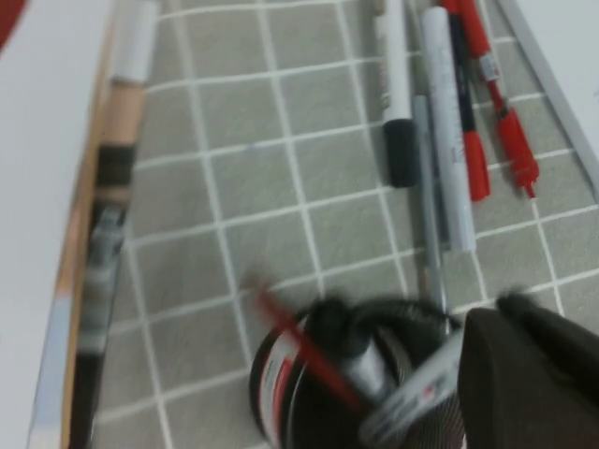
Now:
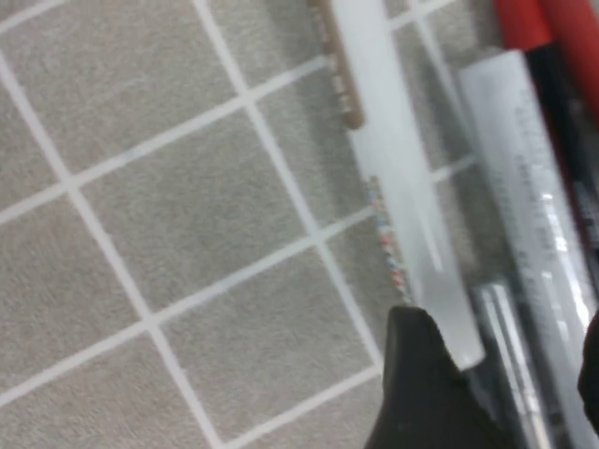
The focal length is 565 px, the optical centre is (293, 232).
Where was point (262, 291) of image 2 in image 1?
[323, 78]
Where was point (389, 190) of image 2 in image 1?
[388, 41]
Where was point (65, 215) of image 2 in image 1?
[251, 20]
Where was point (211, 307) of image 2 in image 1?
[300, 77]
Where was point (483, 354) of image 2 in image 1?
[413, 117]
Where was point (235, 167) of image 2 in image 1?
[323, 25]
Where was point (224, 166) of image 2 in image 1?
[319, 23]
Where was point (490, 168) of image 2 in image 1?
[427, 51]
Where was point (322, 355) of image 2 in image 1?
[342, 113]
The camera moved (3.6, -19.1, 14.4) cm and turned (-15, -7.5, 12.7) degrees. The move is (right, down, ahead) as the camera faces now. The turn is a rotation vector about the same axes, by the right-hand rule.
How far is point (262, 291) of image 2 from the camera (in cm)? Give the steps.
Same point in image 1: (323, 78)
Lens distortion: small
Without the rotation = (323, 78) rotated by (15, 7.5, -12.7) degrees = (349, -112)
Disparity in y = -112 - 291 = -403 px
Pixels from centre = -112 - 232 = -344 px
Depth = (focal length * move down - pixels from centre * move ahead) / disparity = (565 * (-19.1) - (-344) * 14.4) / (-403) = (-10791.5 - (-4953.6)) / (-403) = -5837.9 / (-403) = 14.5 cm
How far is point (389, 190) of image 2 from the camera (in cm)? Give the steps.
Same point in image 1: (388, 41)
Lens distortion: small
Without the rotation = (388, 41) rotated by (15, 7.5, -12.7) degrees = (415, -182)
Disparity in y = -182 - 190 = -372 px
Pixels from centre = -182 - 232 = -414 px
Depth = (focal length * move down - pixels from centre * move ahead) / disparity = (565 * (-19.1) - (-414) * 14.4) / (-372) = (-10791.5 - (-5961.6)) / (-372) = -4829.9 / (-372) = 13.0 cm
